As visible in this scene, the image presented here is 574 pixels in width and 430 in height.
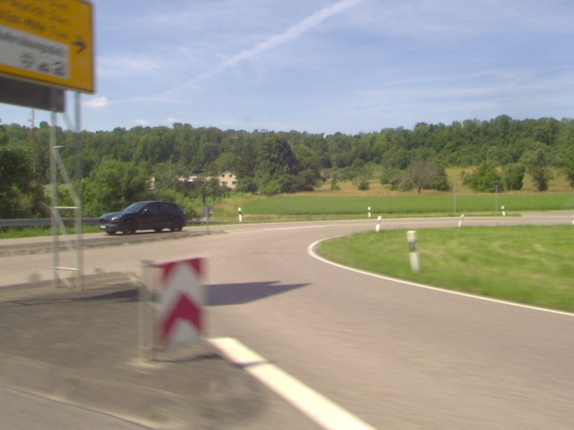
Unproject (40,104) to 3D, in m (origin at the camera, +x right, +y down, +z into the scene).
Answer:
(-3.90, -1.68, 8.10)

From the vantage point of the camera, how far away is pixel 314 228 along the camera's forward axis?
105 ft

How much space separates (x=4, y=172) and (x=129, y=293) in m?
25.1

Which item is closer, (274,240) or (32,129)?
(274,240)

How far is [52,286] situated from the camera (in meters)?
8.94

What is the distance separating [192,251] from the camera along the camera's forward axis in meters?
17.4

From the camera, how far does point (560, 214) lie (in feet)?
180

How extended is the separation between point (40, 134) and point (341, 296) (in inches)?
1333

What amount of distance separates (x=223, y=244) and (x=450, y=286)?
1153 centimetres

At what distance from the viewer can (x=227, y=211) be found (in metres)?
71.8

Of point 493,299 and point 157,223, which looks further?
point 157,223

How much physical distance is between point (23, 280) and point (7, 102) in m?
4.13

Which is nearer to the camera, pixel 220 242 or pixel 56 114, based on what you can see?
pixel 56 114

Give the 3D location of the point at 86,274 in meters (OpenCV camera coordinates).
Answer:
(-4.13, 1.17, 10.61)

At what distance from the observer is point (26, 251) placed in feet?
53.2

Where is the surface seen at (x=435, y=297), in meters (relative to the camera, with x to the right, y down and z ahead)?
(2.62, 1.40, 9.06)

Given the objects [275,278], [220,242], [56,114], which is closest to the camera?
[56,114]

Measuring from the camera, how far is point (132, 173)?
155 feet

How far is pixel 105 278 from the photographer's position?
10.1m

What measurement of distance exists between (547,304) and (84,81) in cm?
833

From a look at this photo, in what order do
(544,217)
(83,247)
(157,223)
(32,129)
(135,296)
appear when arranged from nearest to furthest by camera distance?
1. (135,296)
2. (83,247)
3. (157,223)
4. (32,129)
5. (544,217)

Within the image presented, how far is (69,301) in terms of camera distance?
740 centimetres

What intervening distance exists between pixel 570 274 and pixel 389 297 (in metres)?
6.50
